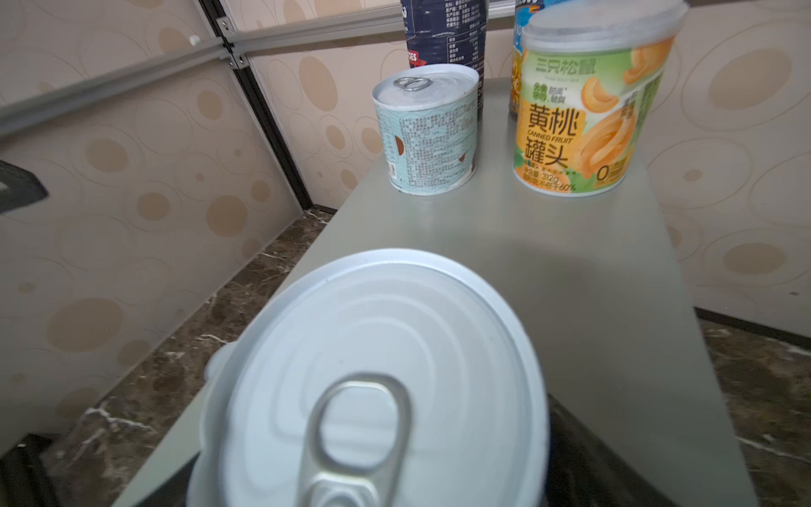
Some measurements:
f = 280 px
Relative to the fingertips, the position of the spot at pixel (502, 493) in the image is lower.
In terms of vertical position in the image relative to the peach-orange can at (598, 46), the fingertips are further down.
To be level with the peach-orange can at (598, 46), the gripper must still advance 0.097 metres.
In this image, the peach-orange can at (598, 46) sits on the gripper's right.
